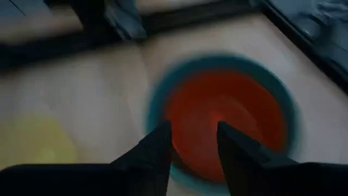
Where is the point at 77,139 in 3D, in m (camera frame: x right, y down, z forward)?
(-0.147, 0.061, 0.262)

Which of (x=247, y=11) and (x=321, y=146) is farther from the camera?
(x=247, y=11)

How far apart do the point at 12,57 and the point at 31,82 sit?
0.207ft

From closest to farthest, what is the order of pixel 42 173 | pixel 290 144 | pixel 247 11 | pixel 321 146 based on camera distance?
pixel 42 173 < pixel 290 144 < pixel 321 146 < pixel 247 11

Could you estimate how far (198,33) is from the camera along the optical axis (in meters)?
0.381

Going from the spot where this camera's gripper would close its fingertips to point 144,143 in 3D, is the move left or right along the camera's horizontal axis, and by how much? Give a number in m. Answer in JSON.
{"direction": "left", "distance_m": 0.024}

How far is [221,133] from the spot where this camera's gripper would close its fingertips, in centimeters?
2.2

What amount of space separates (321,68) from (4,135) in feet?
1.770

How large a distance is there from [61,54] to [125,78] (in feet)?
0.484

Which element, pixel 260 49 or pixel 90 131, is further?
pixel 260 49

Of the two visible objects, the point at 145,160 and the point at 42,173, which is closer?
the point at 42,173

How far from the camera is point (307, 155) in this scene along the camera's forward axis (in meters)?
0.242

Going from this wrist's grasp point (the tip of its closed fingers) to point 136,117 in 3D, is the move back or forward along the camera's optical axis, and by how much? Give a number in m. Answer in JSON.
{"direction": "forward", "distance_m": 0.171}

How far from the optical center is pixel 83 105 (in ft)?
0.962

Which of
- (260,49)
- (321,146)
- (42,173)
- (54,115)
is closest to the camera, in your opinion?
(42,173)

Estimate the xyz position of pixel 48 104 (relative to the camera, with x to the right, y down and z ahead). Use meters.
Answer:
(-0.214, 0.009, 0.296)

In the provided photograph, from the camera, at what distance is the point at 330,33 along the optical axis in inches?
12.46

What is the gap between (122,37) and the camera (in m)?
0.344

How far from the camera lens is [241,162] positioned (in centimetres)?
7.0

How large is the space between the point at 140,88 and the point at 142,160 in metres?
0.257

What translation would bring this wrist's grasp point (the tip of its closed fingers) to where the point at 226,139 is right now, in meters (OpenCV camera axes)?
(0.014, 0.001, -0.024)

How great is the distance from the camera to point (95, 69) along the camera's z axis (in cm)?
33.5

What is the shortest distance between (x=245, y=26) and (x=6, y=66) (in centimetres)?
48.9

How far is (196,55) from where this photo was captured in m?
0.346

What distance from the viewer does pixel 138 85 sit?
12.30 inches

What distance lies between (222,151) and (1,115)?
365 mm

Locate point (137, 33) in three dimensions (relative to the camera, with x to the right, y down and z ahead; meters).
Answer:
(-0.073, -0.126, 0.344)
